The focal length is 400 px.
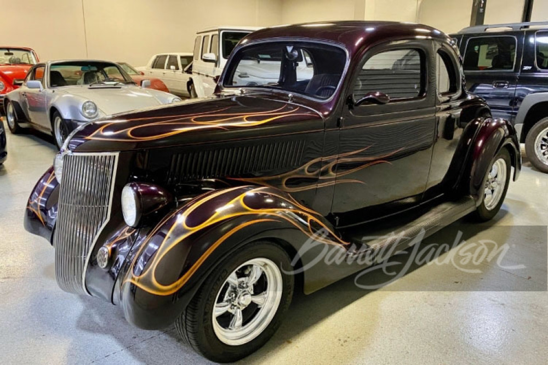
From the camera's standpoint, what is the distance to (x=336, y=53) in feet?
8.45

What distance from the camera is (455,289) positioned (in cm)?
271

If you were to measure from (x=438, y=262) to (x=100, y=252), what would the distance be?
245 centimetres

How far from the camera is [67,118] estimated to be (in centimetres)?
552

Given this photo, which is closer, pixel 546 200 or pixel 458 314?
pixel 458 314

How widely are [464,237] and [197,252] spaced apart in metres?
2.74

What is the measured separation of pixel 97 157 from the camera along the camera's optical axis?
1974 mm

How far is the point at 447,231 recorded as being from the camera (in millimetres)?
3631

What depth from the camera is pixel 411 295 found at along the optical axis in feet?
8.62

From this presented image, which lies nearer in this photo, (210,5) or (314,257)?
(314,257)

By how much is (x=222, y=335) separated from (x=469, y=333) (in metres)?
1.41

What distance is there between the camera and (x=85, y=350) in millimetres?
2062

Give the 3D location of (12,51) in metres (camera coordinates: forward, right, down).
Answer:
(9.80, -6.46, -3.24)

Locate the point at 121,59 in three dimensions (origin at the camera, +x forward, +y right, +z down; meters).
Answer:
(13.46, -5.17, -4.17)

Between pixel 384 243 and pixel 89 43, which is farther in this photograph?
pixel 89 43

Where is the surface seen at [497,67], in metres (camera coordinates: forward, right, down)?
(5.95, 3.34, -1.72)

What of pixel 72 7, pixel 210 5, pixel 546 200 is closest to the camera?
pixel 546 200

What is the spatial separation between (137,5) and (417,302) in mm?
13916

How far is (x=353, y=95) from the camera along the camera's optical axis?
2500 millimetres

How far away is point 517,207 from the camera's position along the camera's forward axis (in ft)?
13.8

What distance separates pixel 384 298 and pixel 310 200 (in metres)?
0.82

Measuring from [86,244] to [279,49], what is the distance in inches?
74.1

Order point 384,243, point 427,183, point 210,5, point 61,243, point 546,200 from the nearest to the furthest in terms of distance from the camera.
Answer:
point 61,243 < point 384,243 < point 427,183 < point 546,200 < point 210,5
